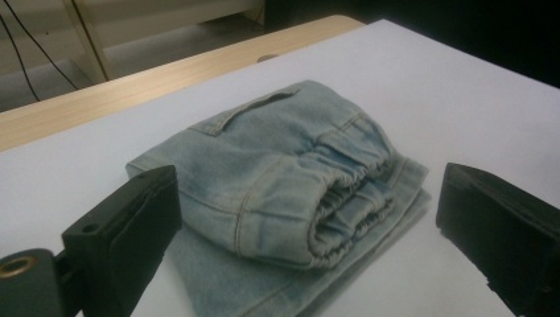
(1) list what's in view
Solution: A folded light-blue garment on a white surface, two dark gripper fingers, a wooden edge and some thin dark cables in the background.
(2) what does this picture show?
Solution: A gripper's two dark fingers are on either side of a folded blue garment lying on a white surface.
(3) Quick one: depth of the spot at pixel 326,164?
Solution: 0.198 m
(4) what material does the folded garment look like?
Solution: light-blue denim
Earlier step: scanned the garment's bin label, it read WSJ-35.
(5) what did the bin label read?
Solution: The bin label read WSJ-35.
